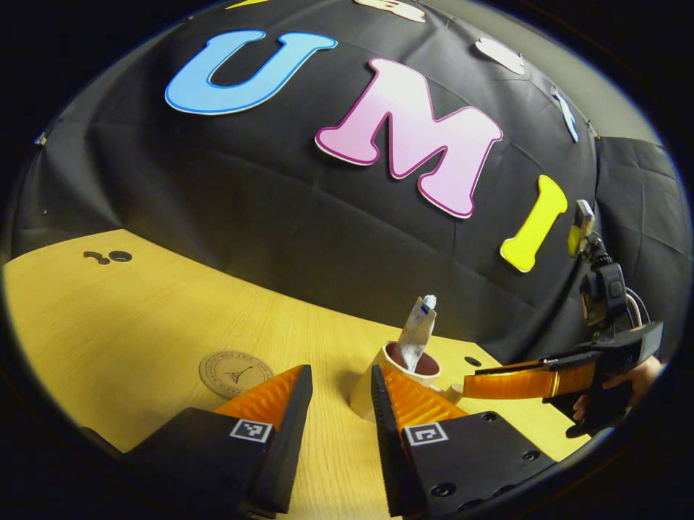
measured depth of the surface at 183,244 (cm): 42.6
depth to the surface at 198,241 (cm): 42.7
estimated 3D distance, the surface at 455,162 to the surface at 208,293 (cm): 55.1
the surface at 208,293 depth estimate (cm): 35.2
Euclidean the surface at 530,258–the surface at 357,378 (cm): 59.7
farther from lens, the surface at 357,378 or the surface at 194,153: surface at 194,153
